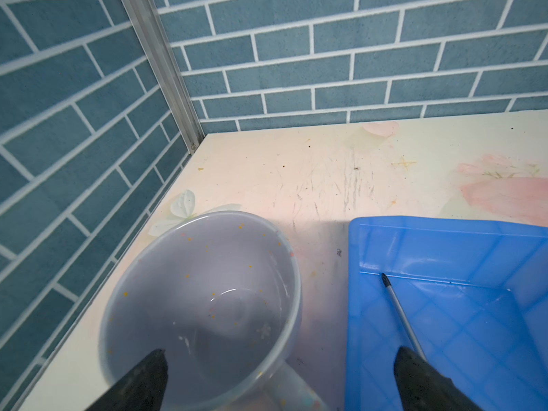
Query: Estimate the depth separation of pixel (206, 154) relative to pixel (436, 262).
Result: about 22.8 centimeters
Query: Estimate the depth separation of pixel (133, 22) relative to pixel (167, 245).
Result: about 20.7 centimeters
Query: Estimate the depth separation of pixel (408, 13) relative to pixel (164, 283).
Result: about 15.1 centimeters
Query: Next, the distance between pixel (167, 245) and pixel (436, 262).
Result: about 20.3 centimeters
